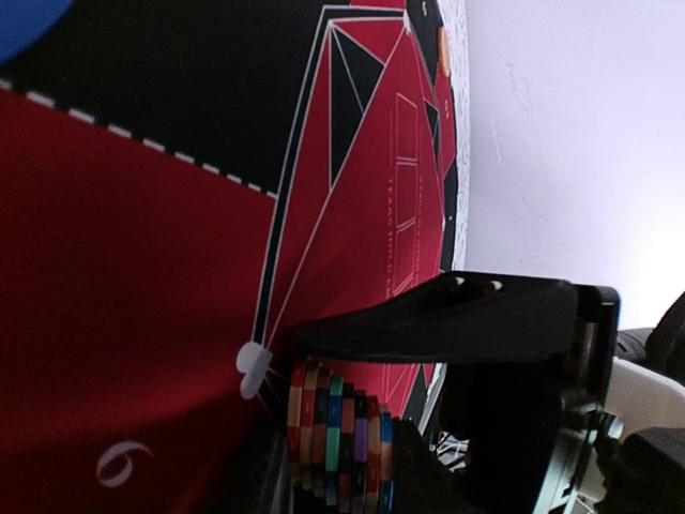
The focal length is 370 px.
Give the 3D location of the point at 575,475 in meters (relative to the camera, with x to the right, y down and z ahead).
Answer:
(0.081, 0.077, 0.090)

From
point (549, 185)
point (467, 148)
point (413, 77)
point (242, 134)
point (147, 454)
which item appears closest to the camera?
point (147, 454)

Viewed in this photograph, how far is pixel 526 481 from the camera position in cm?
9.3

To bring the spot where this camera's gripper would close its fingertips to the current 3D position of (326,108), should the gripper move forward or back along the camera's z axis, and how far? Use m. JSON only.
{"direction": "forward", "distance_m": 0.018}

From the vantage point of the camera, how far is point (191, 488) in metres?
0.069

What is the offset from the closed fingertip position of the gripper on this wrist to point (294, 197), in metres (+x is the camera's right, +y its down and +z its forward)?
(-0.013, -0.067, 0.008)

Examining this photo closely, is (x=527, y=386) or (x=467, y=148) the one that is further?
(x=467, y=148)

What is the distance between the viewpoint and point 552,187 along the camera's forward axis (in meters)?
0.568

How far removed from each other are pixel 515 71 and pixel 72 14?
2.300 ft

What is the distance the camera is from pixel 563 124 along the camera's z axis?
1.769 feet

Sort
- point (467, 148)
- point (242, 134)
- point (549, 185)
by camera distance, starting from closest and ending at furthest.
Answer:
point (242, 134)
point (467, 148)
point (549, 185)

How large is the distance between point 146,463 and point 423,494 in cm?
5.6

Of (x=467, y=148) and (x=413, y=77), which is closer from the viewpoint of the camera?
(x=413, y=77)

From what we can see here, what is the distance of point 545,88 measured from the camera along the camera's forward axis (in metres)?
0.541

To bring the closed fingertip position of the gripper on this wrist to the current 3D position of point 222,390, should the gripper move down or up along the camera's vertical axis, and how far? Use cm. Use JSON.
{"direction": "up", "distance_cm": 1.9}

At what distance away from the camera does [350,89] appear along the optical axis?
0.414ft

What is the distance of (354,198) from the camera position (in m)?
0.140

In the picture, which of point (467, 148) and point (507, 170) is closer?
point (467, 148)

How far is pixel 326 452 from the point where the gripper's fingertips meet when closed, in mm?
14

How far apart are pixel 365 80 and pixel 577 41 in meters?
0.638

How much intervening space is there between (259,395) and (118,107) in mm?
78

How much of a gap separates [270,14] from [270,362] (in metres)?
0.093

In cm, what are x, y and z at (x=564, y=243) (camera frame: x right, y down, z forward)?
(40.7, -1.5, 57.4)

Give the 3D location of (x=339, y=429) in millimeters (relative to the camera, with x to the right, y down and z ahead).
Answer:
(0, 44, 84)

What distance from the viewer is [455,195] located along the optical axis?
1.335 feet

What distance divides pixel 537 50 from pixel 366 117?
0.612 meters

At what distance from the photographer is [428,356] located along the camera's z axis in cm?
8.7
